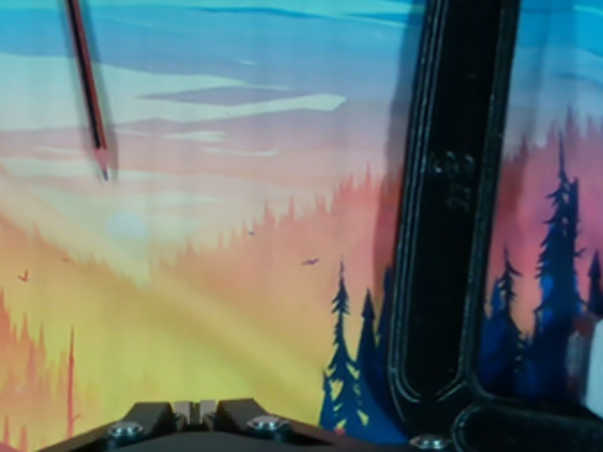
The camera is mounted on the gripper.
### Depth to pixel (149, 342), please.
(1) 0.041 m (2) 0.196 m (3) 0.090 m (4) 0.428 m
(4)

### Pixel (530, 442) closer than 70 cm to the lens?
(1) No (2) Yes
(2)

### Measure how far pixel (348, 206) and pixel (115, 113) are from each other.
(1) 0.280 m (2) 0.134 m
(2)

